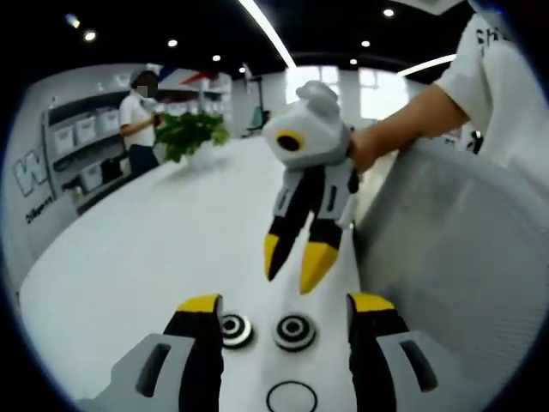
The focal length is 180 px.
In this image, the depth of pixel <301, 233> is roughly 1 ft.
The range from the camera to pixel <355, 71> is 12 ft.
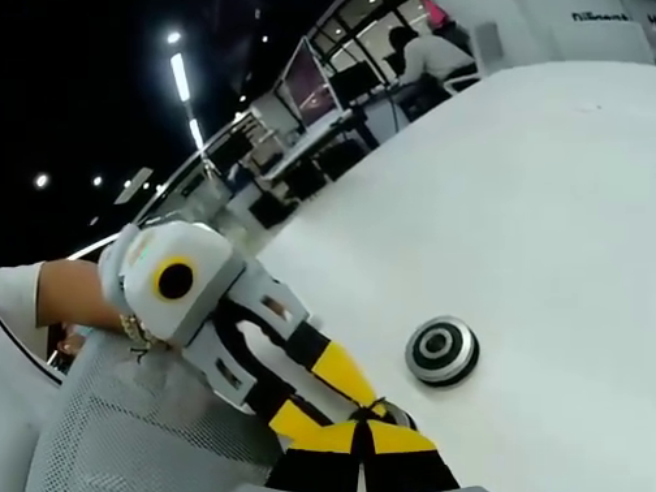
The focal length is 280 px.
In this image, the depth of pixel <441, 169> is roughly 1 ft.
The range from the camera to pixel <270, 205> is 12 ft.
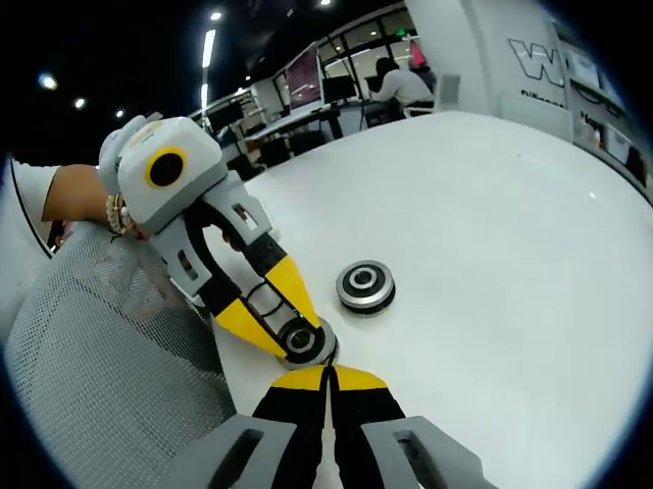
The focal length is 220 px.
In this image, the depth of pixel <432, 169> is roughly 1 ft.
